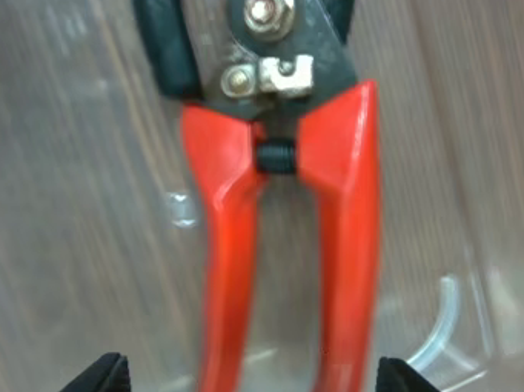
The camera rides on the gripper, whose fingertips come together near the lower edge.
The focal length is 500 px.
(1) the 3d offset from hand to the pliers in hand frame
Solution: You'd move 0.8 cm right, 4.8 cm up and 4.6 cm forward.
